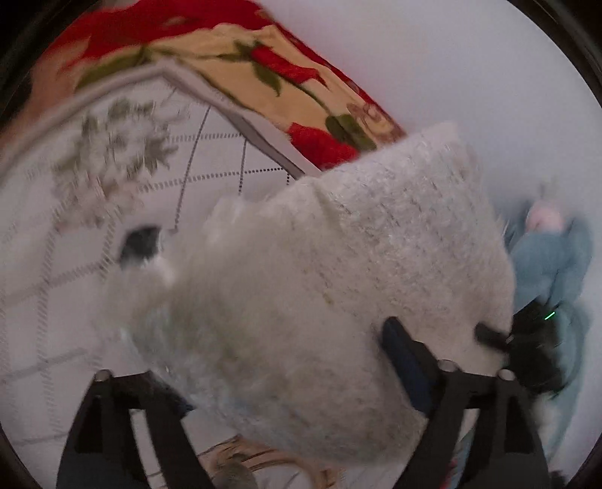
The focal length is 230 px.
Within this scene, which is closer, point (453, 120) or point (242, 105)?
point (242, 105)

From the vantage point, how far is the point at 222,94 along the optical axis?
0.204 meters

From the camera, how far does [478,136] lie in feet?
1.412

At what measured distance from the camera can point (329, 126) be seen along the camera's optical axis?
0.295 meters

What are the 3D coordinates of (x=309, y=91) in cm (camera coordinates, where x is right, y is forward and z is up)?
(1.5, 31.3, 26.9)

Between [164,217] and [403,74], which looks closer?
[164,217]

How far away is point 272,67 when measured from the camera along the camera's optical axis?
28.6cm

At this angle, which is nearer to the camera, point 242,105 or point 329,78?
point 242,105

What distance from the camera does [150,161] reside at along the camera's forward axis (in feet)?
0.452

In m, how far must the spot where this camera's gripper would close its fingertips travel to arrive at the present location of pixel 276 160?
0.155

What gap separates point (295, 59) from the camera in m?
0.353

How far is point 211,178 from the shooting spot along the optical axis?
0.165 meters

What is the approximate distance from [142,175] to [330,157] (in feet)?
0.690

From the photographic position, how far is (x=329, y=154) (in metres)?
0.268

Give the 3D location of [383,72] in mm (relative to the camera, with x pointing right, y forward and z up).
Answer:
(217, 438, 476)

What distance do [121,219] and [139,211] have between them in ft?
0.046

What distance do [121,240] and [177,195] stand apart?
51 mm

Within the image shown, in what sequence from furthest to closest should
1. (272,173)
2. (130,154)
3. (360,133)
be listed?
(360,133)
(272,173)
(130,154)

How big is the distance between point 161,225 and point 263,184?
3.79 inches

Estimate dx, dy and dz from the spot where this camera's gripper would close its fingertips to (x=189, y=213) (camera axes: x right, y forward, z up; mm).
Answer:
(-76, 16, 64)

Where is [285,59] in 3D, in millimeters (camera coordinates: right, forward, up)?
(-28, 327, 375)

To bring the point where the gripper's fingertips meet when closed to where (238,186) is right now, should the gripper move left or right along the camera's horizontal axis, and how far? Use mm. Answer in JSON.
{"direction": "left", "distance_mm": 49}

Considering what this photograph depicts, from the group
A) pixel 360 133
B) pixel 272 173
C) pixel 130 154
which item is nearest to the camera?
pixel 130 154

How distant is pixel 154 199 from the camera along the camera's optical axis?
135mm

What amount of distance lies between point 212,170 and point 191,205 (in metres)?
0.038

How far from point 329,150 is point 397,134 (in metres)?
0.285
